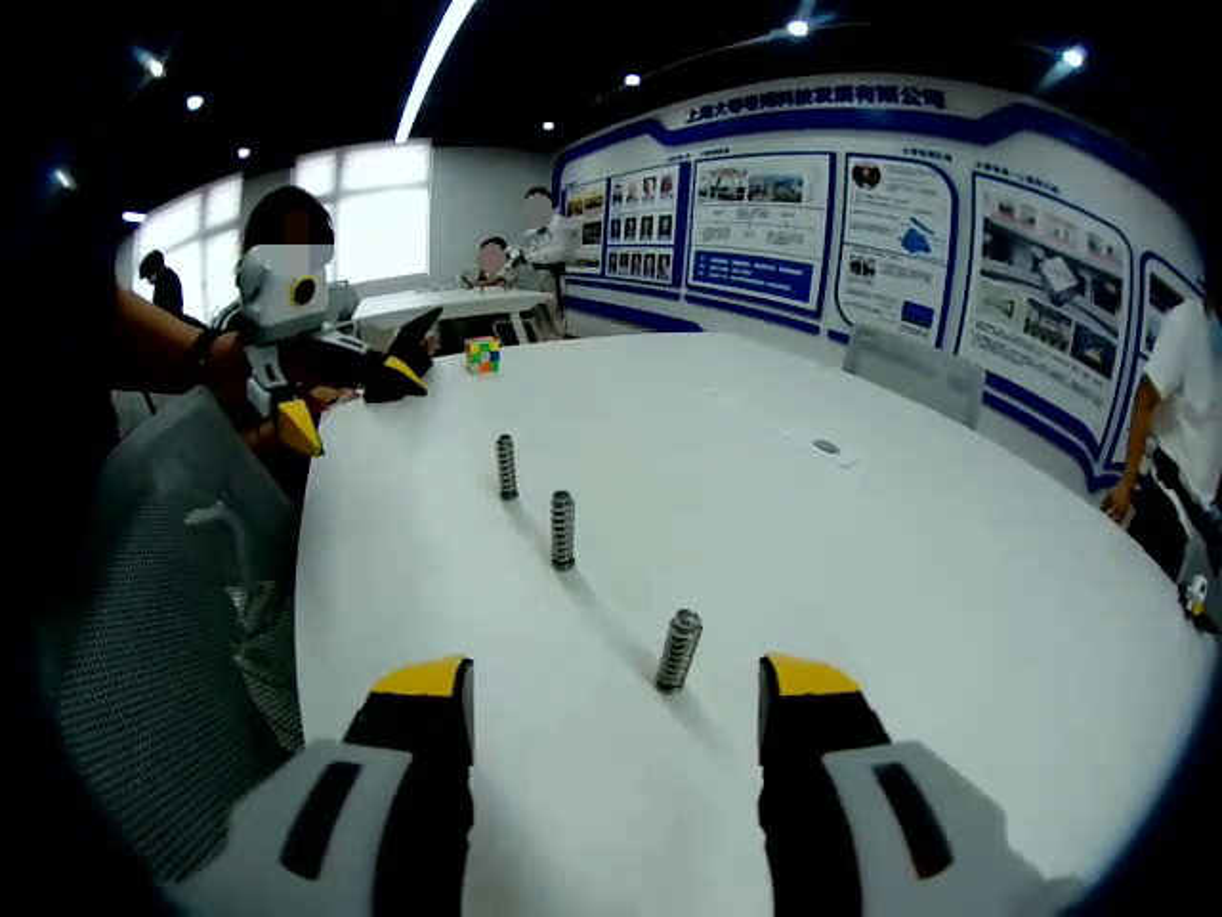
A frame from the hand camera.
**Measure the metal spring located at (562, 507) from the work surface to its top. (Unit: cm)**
5.6cm.

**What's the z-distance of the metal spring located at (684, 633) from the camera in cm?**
16.8cm.

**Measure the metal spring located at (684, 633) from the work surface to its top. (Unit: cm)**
5.8cm.

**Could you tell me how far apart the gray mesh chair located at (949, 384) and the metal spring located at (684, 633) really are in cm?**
110.5cm.

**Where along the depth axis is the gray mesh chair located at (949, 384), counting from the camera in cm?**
79.0cm.

